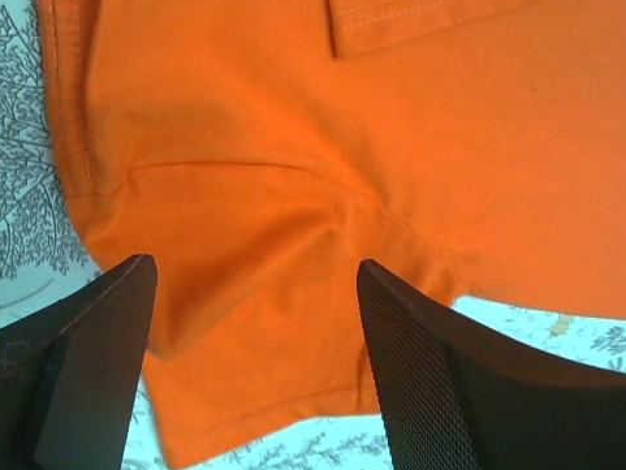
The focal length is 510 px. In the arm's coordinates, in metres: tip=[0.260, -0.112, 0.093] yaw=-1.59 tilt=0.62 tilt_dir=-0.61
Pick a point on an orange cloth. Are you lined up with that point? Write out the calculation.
Orange cloth: at (306, 82)
Where the gripper would land if lowered vertically: (189, 192)
Offset right in the picture ≈ 0.051 m
Offset up in the picture ≈ 0.043 m
Picture right, in the arm's axes = (cos(yaw), sin(yaw)) = (cos(-1.59), sin(-1.59)) = (-0.019, -1.000)
Picture up, in the arm's axes = (-sin(yaw), cos(yaw)) = (1.000, -0.019)
Move = offset right * picture right + offset up * picture up = 0.051 * (-0.019, -1.000) + 0.043 * (1.000, -0.019) = (0.042, -0.052) m
New position = tip + move = (0.260, -0.112) + (0.042, -0.052) = (0.302, -0.164) m
Length of the move = sqrt(0.042^2 + (-0.052)^2) = 0.067 m
Lined up (within 0.02 m)? 0.067 >= 0.02, so no
